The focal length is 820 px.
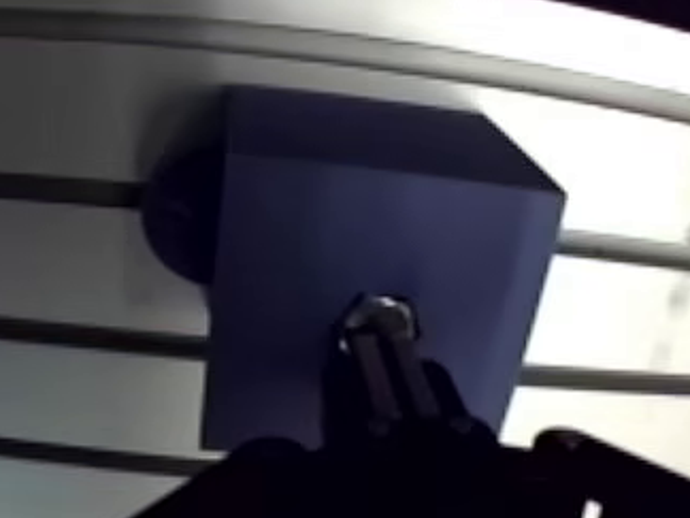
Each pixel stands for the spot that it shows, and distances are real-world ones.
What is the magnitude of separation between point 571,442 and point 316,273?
0.07m

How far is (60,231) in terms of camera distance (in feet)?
0.78

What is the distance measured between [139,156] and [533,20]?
0.399 ft

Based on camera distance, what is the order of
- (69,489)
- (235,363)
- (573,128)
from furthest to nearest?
1. (69,489)
2. (573,128)
3. (235,363)

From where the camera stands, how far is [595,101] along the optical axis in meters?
0.24

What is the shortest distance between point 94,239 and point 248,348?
0.09 meters

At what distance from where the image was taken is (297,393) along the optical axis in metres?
0.19

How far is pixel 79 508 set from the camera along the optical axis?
0.930 feet

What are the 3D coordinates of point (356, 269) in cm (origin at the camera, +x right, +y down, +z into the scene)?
(0.2, 0.2, 17.6)

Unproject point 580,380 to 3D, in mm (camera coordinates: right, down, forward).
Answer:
(85, 43, 284)

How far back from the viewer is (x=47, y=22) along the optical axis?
21.7 centimetres

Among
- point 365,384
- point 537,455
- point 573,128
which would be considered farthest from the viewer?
point 573,128

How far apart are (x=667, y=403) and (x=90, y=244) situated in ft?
0.71

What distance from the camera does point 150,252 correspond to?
244mm

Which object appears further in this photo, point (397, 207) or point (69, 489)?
point (69, 489)

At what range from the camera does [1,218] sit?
234mm

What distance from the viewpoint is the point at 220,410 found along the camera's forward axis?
186mm

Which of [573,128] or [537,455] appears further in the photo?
[573,128]

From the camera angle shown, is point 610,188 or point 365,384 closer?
point 365,384

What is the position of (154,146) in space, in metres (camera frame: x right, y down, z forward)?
(-0.055, -0.033, 0.231)

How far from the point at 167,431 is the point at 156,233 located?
7.9 cm

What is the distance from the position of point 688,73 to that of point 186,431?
0.20 meters

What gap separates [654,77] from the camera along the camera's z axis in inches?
9.34
